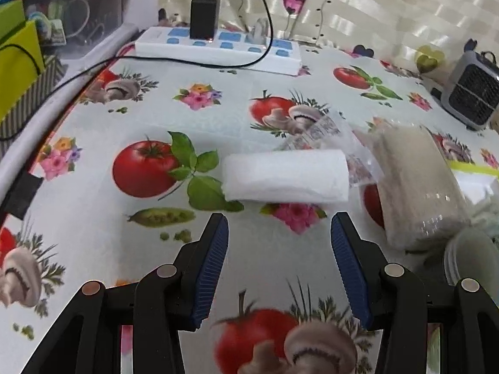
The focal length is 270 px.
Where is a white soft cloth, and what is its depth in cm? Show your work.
Location: (296, 176)
Edge pixels: (222, 176), (348, 176)
Size in pixels = 348 - 222 = 126 px
Physical size ~ 10.2 cm
Distance = focal length * physical size / size in pixels = 270 * 10.2 / 126 = 21.9 cm
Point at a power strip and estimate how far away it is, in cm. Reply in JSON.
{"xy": [229, 49], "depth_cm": 36.3}
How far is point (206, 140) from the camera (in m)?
0.265
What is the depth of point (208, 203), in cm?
21.6
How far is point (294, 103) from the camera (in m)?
0.341
